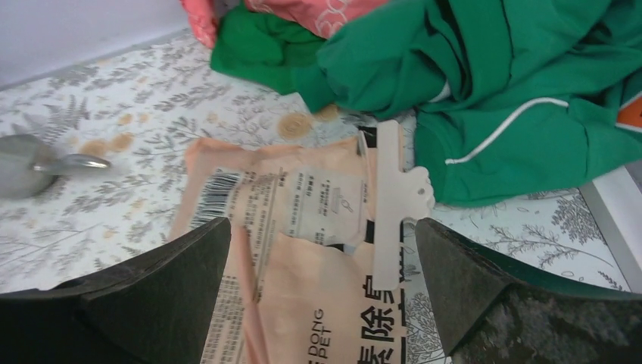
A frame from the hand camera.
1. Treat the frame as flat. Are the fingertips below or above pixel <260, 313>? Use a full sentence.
The fingertips appear above pixel <260, 313> in the frame.
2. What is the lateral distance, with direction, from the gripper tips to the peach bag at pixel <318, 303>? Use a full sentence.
For the fingers to line up with the peach bag at pixel <318, 303>, the hand should shift 3 mm to the left.
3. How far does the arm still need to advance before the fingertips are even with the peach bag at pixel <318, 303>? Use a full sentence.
In the gripper's forward direction, the gap from the tips to the peach bag at pixel <318, 303> measures 6 mm.
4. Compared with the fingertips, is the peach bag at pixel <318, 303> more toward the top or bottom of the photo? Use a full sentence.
The peach bag at pixel <318, 303> is closer to the bottom edge than the fingertips.
